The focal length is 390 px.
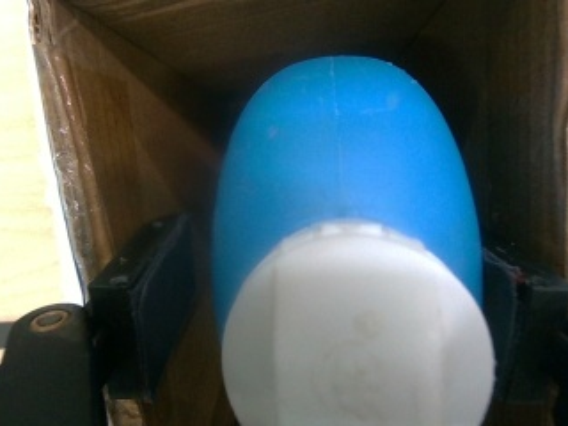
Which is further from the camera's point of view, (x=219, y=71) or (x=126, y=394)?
(x=219, y=71)

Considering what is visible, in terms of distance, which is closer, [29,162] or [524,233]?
[524,233]

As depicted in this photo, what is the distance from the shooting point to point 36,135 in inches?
10.32

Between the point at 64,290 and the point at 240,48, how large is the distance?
0.244m

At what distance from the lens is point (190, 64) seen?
0.426ft

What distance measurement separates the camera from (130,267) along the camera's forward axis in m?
0.070

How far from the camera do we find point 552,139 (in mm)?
78

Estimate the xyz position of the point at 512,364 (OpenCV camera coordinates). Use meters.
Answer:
(0.040, 0.027, 0.069)

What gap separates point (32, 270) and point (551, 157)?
31.9 cm

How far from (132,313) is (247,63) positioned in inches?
4.01

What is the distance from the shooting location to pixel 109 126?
0.304 ft

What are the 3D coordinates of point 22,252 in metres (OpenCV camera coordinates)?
(-0.194, 0.030, 0.278)

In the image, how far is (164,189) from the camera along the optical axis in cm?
10.8

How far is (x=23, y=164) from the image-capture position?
0.266 m

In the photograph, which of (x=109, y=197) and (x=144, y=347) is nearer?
(x=144, y=347)

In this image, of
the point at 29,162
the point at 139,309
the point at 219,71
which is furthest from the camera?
the point at 29,162

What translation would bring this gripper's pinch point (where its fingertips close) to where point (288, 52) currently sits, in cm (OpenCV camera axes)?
(-0.4, -6.3, 1.8)

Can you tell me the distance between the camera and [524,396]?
2.77 inches

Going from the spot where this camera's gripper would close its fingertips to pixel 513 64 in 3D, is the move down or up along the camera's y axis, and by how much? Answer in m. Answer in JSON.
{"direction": "up", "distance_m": 0.042}

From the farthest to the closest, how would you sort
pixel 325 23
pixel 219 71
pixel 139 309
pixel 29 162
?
pixel 29 162 > pixel 219 71 > pixel 325 23 > pixel 139 309

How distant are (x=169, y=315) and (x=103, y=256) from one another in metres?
0.018

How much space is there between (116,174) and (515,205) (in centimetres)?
9.1

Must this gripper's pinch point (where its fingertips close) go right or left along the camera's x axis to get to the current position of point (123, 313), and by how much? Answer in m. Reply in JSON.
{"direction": "left", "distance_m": 0.033}

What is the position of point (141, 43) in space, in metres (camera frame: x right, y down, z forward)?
(-0.040, -0.048, 0.107)

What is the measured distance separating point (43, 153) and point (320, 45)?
22.5 cm

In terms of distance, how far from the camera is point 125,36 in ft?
0.334

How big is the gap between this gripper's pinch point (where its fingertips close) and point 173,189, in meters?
0.042
